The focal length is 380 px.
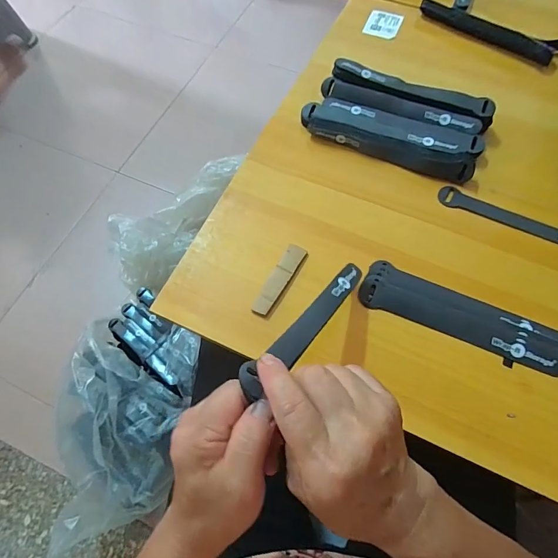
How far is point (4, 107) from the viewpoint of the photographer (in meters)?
1.367

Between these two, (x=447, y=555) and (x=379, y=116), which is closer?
(x=447, y=555)

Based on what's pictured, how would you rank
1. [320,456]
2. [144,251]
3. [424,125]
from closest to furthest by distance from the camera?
1. [320,456]
2. [424,125]
3. [144,251]

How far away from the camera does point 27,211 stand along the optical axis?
4.436ft

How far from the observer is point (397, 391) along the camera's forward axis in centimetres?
35.4

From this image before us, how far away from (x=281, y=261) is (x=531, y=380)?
264mm

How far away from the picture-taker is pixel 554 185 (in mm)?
452

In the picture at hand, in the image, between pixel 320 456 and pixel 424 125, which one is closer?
pixel 320 456

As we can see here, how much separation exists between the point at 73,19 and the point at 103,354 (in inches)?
57.75

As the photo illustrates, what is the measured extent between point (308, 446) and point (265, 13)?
184.8 centimetres

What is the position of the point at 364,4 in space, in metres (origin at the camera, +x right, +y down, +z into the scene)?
(0.134, -0.429, 0.589)

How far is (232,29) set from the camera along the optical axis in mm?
1596

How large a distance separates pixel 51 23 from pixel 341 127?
5.180 feet

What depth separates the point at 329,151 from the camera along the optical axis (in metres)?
0.457

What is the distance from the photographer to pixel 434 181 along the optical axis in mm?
435

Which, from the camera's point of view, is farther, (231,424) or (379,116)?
(379,116)

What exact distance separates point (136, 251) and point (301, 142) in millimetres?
510

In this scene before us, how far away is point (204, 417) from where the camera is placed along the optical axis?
0.221 metres

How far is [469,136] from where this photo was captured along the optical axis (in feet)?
1.466

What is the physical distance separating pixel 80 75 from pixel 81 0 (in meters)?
0.277

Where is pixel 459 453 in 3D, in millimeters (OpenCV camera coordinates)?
(160, 155, 334)

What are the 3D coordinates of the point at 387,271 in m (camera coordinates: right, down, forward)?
(0.113, -0.008, 0.394)

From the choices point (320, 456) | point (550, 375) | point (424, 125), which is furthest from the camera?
point (424, 125)
